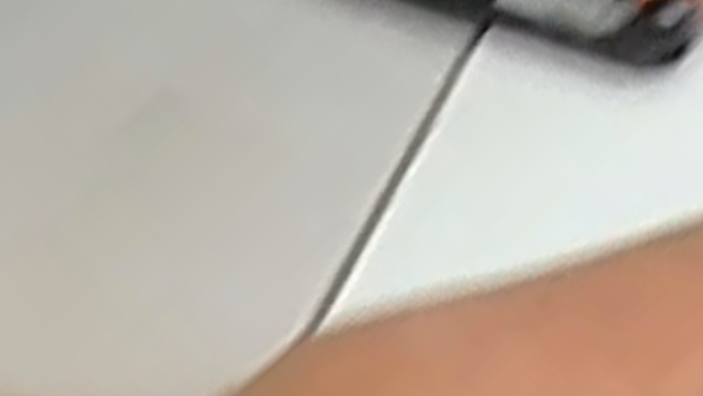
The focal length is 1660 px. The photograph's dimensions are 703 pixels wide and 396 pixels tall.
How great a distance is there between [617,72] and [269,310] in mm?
78

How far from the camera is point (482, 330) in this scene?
0.223m

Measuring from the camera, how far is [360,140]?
0.994 feet

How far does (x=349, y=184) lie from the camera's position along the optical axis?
0.981 feet

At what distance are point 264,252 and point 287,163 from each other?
1.9 cm

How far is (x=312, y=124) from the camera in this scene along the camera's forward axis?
0.309 m

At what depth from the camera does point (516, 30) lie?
308 mm

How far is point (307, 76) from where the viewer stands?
31.4cm

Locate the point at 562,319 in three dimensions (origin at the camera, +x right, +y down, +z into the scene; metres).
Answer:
(0.028, 0.016, 0.224)

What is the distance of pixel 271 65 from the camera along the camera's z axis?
1.042 ft

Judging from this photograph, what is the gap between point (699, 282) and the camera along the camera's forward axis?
0.751 feet

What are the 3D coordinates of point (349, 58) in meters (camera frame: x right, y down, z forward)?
(0.000, -0.026, 0.313)

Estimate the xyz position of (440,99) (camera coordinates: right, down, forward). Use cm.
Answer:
(1.6, -1.8, 30.3)

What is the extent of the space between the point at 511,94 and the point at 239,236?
5.6cm

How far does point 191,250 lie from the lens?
30.2 centimetres
